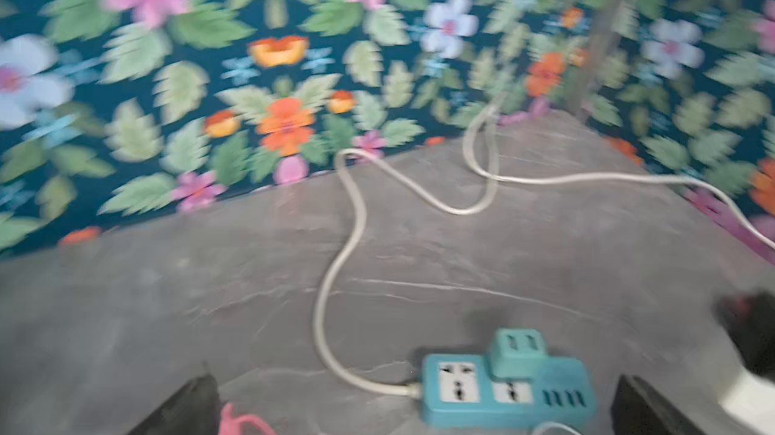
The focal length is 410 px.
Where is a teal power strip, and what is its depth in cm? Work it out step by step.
Pixel: (470, 399)
Opposite edges: (424, 391), (592, 391)
Span in pixels = 592 - 424 = 168 px
Physical span ≈ 16.1 cm
Distance = focal length × physical span / span in pixels = 410 × 16.1 / 168 = 39.3 cm
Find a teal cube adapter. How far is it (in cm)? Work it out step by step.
Pixel: (519, 345)
Opposite edges: (488, 354), (546, 354)
Span in pixels = 546 - 488 = 58 px
Physical span ≈ 5.1 cm
Distance = focal length × physical span / span in pixels = 410 × 5.1 / 58 = 36.1 cm
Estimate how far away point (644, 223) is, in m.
0.628
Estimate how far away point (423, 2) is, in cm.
55.9
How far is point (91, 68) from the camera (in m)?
0.405
